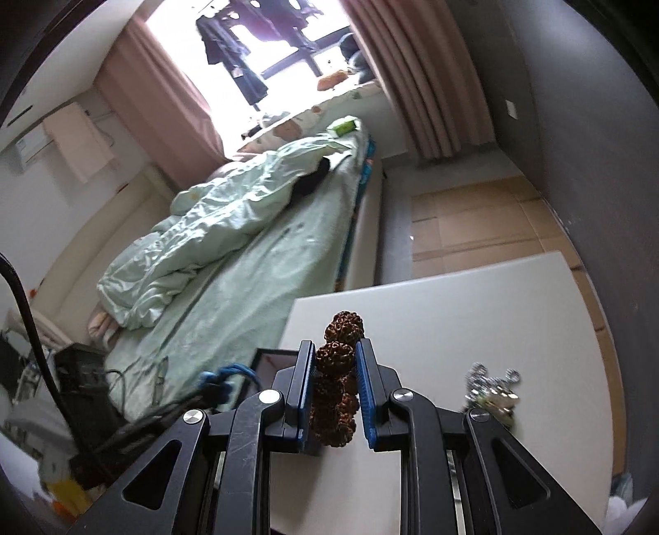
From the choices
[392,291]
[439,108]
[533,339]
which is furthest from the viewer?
[439,108]

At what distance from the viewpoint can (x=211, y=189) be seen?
1.29 metres

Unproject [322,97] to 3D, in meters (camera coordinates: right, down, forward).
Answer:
(-0.075, -1.389, 1.521)

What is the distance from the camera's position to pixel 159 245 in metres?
1.09

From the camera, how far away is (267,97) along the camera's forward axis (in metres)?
2.10

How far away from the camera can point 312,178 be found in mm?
781

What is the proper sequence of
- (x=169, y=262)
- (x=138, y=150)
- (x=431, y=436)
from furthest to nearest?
1. (x=138, y=150)
2. (x=169, y=262)
3. (x=431, y=436)

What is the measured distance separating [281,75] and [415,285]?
8.983ft

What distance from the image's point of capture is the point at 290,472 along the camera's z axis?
0.24m

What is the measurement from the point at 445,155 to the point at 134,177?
8.762 ft

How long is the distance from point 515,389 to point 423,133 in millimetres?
1527

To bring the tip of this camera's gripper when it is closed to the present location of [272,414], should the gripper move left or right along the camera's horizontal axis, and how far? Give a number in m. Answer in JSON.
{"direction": "left", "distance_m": 0.021}

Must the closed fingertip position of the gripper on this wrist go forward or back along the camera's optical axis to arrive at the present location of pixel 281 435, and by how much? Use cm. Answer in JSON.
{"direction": "back", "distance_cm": 6.2}

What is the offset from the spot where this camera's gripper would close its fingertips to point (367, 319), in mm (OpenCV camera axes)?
(46, 14, 218)

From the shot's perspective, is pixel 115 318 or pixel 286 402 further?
pixel 115 318

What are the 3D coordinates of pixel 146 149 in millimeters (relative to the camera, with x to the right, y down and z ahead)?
(-1766, -1273, 1662)

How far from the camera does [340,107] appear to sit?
4.480 ft

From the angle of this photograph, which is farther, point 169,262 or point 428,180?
point 428,180

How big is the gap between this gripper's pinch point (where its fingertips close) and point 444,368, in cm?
18.0

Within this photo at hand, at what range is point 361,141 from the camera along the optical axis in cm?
113.2

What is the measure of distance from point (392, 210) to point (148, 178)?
2313 millimetres

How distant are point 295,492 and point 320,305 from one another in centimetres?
28.2

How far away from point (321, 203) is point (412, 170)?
43.73 inches

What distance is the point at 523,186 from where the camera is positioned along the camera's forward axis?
93.0 centimetres

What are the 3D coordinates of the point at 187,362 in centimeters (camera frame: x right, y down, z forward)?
(-32.6, 17.6, 48.1)

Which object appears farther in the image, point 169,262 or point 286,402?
point 169,262

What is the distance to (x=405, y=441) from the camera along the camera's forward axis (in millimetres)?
67
